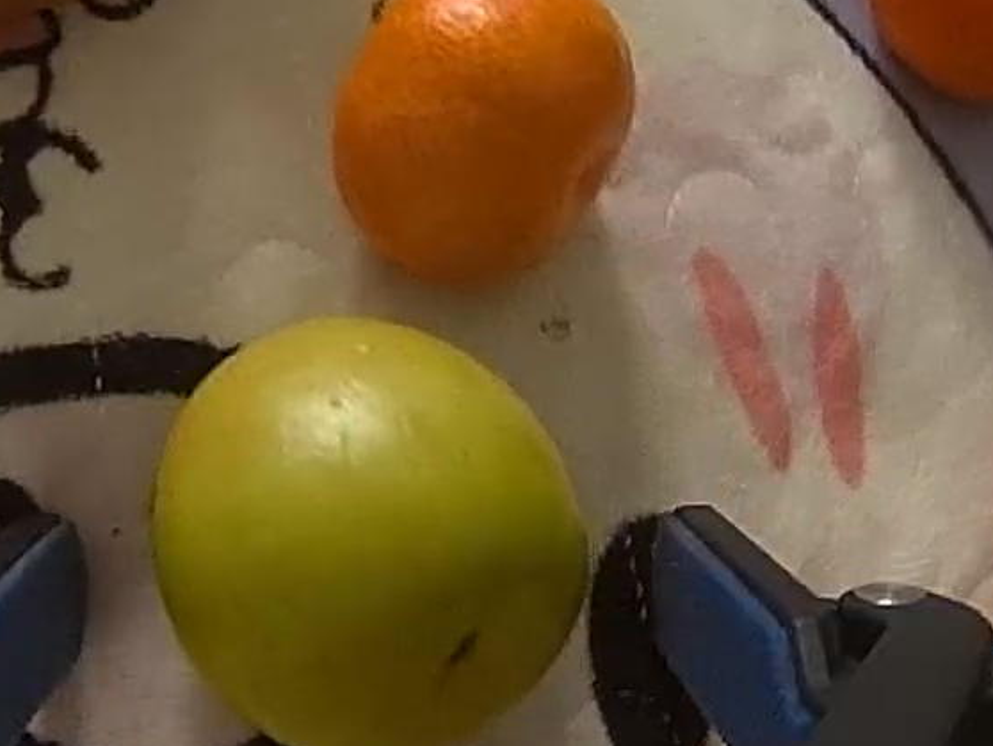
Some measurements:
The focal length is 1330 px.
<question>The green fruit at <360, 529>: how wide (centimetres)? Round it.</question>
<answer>~4 centimetres.</answer>
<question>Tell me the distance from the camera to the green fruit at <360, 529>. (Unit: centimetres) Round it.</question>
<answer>~12 centimetres.</answer>
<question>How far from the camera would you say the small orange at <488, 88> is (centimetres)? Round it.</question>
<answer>~15 centimetres.</answer>
